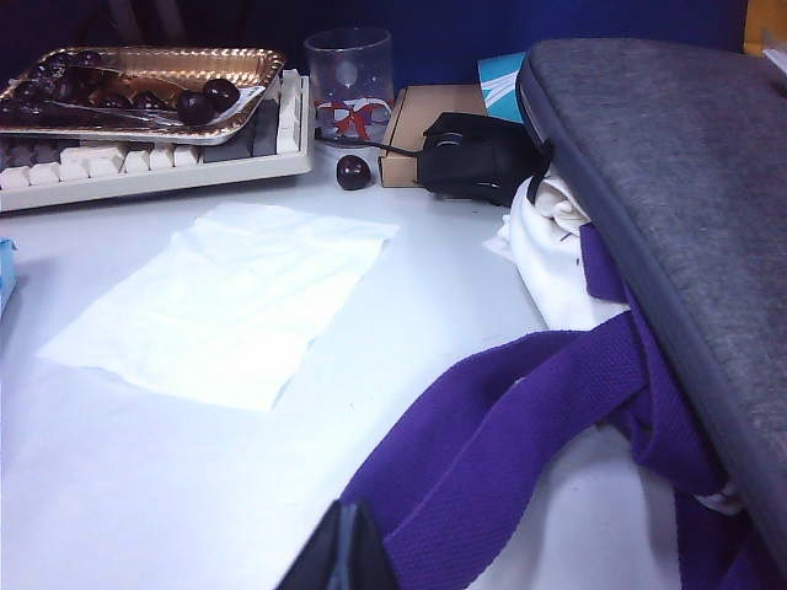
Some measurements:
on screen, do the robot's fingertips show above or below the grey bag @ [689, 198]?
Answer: below
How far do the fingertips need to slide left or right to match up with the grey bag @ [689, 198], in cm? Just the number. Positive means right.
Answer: 13.0
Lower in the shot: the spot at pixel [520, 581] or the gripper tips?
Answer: the spot at pixel [520, 581]
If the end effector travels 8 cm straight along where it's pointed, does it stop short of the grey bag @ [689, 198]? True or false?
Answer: true
